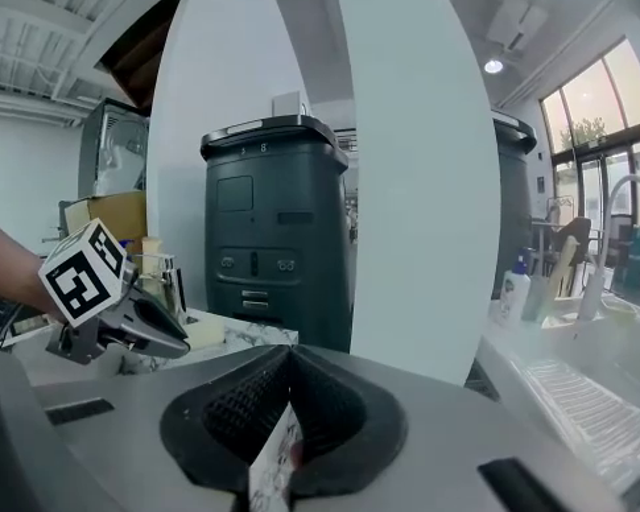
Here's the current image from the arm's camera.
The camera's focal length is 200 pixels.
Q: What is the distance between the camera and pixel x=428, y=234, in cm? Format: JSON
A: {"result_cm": 26.7}
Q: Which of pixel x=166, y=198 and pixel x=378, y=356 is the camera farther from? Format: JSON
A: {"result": "pixel x=166, y=198"}
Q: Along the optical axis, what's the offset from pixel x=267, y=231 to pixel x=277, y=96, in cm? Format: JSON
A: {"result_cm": 94.3}
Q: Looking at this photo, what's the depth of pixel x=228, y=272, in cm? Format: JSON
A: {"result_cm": 70.0}
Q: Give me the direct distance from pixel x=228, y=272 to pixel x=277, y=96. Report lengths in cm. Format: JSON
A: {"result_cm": 185.0}
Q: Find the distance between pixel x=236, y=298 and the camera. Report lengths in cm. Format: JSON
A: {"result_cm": 70.3}
